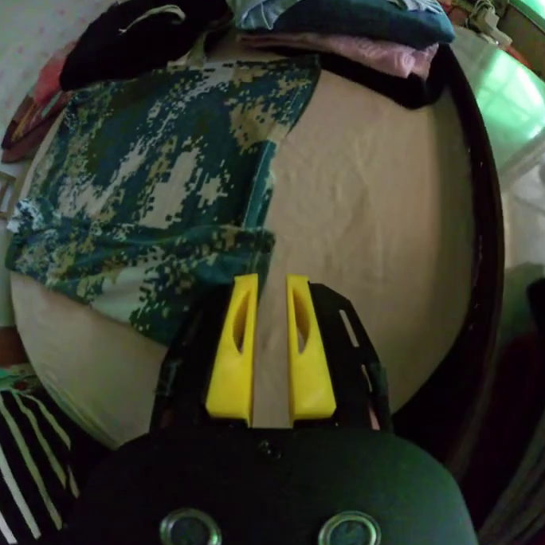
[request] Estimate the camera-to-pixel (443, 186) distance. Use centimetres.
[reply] ~18.6 centimetres.
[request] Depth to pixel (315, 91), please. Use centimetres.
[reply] ~22.8 centimetres.
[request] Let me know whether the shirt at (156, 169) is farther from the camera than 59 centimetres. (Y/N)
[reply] N.
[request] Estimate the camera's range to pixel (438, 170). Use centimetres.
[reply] ~18.9 centimetres.
